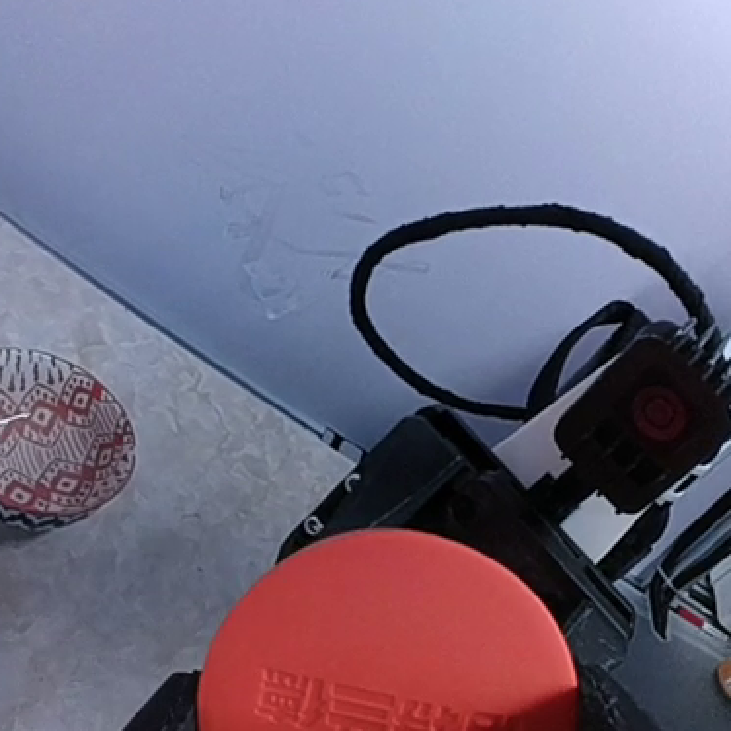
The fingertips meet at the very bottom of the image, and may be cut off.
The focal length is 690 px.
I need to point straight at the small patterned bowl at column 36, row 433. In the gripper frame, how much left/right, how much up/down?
8.2 in to the left, then 4.8 in down.

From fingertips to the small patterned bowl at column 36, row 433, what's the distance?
Approx. 14.1 in.

